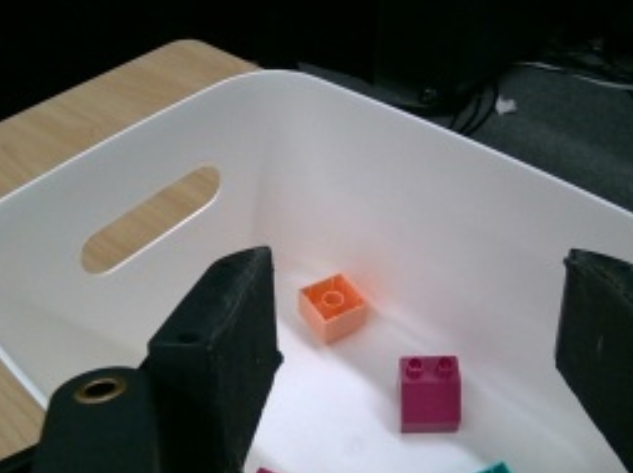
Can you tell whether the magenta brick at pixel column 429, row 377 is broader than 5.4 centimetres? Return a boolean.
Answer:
False
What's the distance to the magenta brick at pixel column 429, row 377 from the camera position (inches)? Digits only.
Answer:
11.4
